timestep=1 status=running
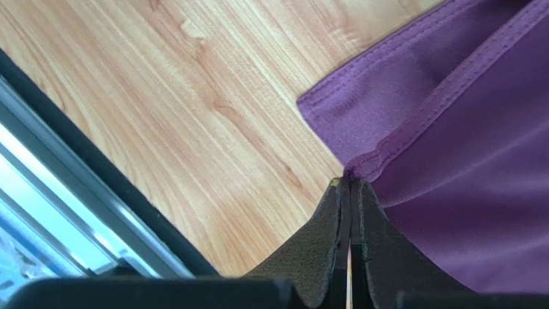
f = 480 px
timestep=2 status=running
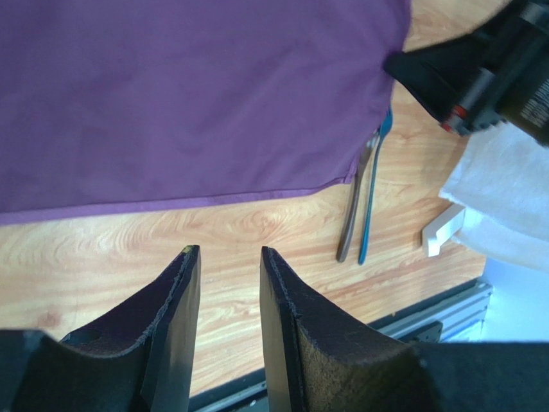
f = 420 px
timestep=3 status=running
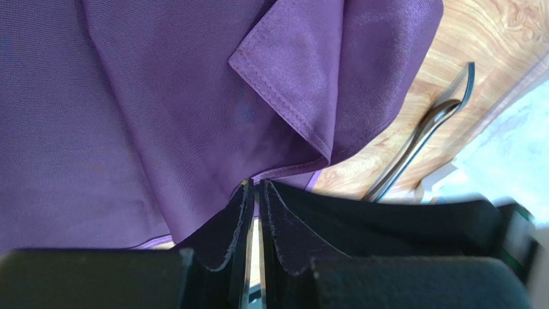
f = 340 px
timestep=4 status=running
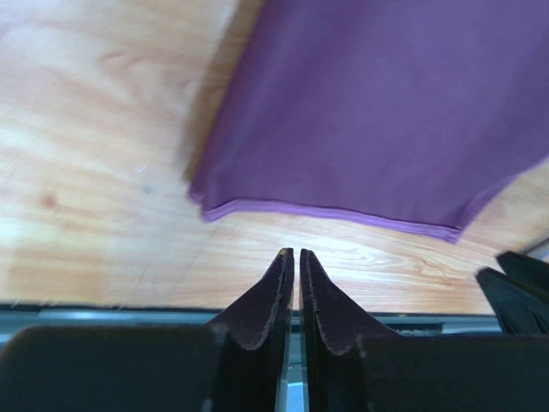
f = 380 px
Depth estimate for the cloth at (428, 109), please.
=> Approximately 211 mm
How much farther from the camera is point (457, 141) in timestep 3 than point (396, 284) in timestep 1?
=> 476 mm
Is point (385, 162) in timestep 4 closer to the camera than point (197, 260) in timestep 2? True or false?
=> False
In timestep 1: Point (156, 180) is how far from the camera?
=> Approximately 271 mm
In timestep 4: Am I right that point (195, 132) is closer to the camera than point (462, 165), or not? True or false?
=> True
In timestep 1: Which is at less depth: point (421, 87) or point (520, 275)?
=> Point (421, 87)
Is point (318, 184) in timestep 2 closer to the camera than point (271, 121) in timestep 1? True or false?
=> False
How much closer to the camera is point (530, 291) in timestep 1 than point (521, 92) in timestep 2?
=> 56 mm
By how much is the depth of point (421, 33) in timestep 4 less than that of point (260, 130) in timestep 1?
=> 57 mm
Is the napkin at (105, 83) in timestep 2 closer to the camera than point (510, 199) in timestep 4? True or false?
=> True
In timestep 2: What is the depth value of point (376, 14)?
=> Approximately 417 mm
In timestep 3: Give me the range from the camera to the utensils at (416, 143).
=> Approximately 392 mm
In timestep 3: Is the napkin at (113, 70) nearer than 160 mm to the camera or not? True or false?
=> True
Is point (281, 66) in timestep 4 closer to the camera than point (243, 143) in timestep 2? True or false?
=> True
